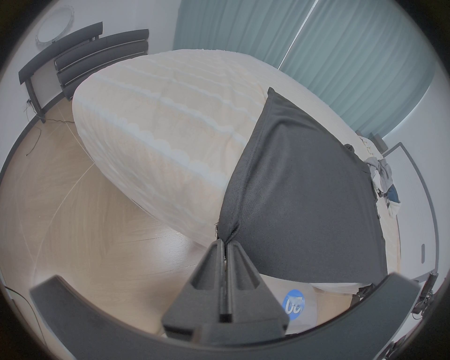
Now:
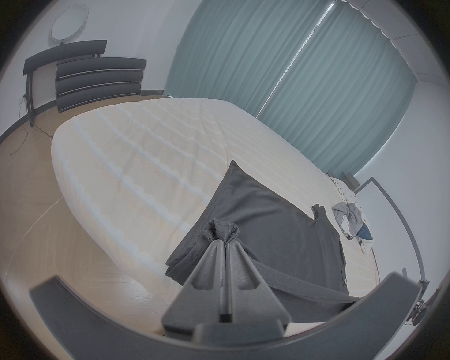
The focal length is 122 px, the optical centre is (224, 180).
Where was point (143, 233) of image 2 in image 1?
[194, 141]
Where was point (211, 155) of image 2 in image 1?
[247, 87]
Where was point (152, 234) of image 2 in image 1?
[204, 142]
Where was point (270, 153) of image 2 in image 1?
[301, 97]
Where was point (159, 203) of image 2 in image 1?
[206, 116]
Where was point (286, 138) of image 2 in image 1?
[311, 91]
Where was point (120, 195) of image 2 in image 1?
[162, 112]
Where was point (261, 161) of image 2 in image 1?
[294, 101]
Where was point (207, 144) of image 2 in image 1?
[239, 80]
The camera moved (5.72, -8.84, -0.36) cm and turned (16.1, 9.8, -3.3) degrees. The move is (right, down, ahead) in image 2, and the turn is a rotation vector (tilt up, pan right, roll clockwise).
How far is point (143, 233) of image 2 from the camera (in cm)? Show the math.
Match in image 1: (194, 141)
Lens distortion: too large to triangulate
Depth ≈ 15.0 cm
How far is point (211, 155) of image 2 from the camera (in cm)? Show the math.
Match in image 1: (247, 87)
Lens distortion: too large to triangulate
Depth ≈ 35.3 cm
